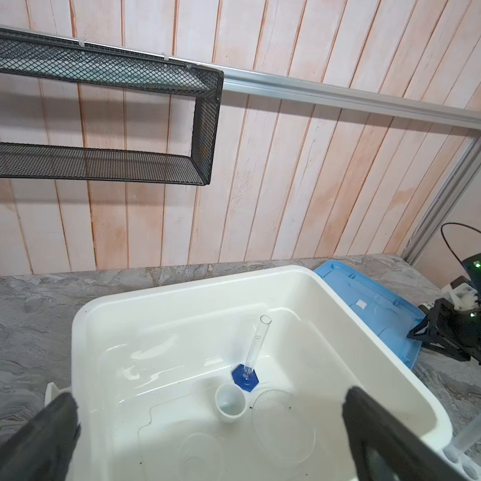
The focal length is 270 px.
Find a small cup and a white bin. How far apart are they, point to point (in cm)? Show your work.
Small cup: pixel (229, 395), depth ≈ 39.1 cm
White bin: pixel (162, 341), depth ≈ 36.6 cm
Offset across the image ≈ 12.3 cm
Depth offset = 39.1 - 36.6 = 2.5 cm
Straight-line distance = √(offset across the image² + depth offset²) = √(12.3² + 2.5²) = 12.6 cm
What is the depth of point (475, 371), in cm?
53.3
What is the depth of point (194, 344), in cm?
39.3
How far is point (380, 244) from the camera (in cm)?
81.4
